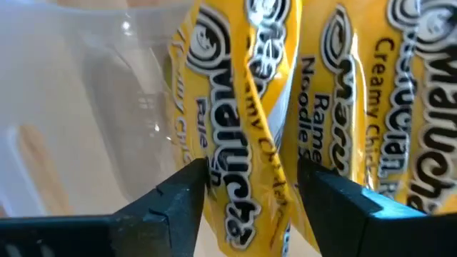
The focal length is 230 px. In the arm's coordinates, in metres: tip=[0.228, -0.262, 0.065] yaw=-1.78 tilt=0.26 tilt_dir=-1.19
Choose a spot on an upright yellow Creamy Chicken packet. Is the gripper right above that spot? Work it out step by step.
Upright yellow Creamy Chicken packet: pixel (245, 122)
Going straight down, the gripper lands at: (254, 168)
Gap right in the image ~ -0.011 m
Gap up in the image ~ 0.026 m
Image right, in the arm's axes = (cos(yaw), sin(yaw)) = (cos(-1.78), sin(-1.78)) = (-0.208, -0.978)
Image up, in the arm's axes = (-sin(yaw), cos(yaw)) = (0.978, -0.208)
Move = gap right * image right + gap up * image up = -0.011 * (-0.208, -0.978) + 0.026 * (0.978, -0.208) = (0.028, 0.005) m
New position = tip + move = (0.228, -0.262) + (0.028, 0.005) = (0.256, -0.257) m
Distance to move = sqrt(0.028**2 + 0.005**2) = 0.028 m
Lined up (within 0.02 m)? 0.028 >= 0.02, so no
